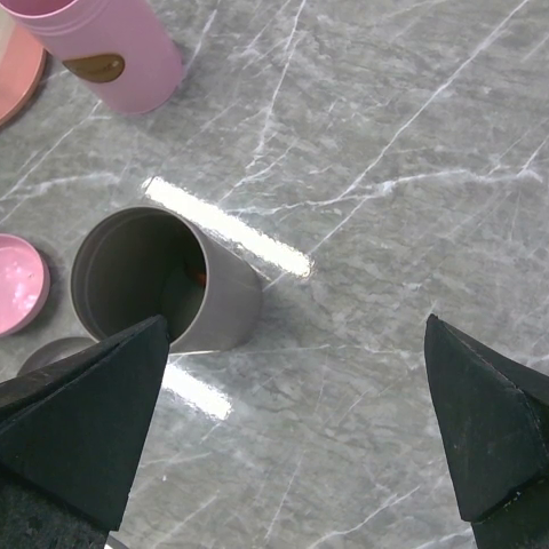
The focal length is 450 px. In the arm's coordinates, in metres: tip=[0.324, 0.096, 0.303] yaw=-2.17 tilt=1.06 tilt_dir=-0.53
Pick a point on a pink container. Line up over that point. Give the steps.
Pink container: pixel (113, 42)
Spot straight below the gripper: (347, 345)
Error right in the image ≈ -0.199 m
Error up in the image ≈ 0.267 m
Image right, in the arm's axes = (cos(yaw), sin(yaw)) = (cos(-2.17), sin(-2.17)) = (-0.564, -0.826)
Image up, in the arm's axes = (-sin(yaw), cos(yaw)) = (0.826, -0.564)
Move = error right * image right + error up * image up = -0.199 * (-0.564, -0.826) + 0.267 * (0.826, -0.564) = (0.333, 0.014) m
Target = tip + move = (0.324, 0.096) + (0.333, 0.014) = (0.657, 0.110) m
Distance to move = sqrt(0.333^2 + 0.014^2) = 0.333 m
Lined up before moving (within 0.02 m)? 0.333 >= 0.02, so no
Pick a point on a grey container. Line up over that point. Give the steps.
Grey container: pixel (146, 263)
Spot straight below the gripper: (347, 345)
Error right in the image ≈ -0.175 m
Error up in the image ≈ 0.072 m
Image right, in the arm's axes = (cos(yaw), sin(yaw)) = (cos(-2.17), sin(-2.17)) = (-0.564, -0.826)
Image up, in the arm's axes = (-sin(yaw), cos(yaw)) = (0.826, -0.564)
Move = error right * image right + error up * image up = -0.175 * (-0.564, -0.826) + 0.072 * (0.826, -0.564) = (0.158, 0.104) m
Target = tip + move = (0.324, 0.096) + (0.158, 0.104) = (0.482, 0.200) m
Distance to move = sqrt(0.158^2 + 0.104^2) = 0.189 m
Lined up before moving (within 0.02 m)? 0.189 >= 0.02, so no
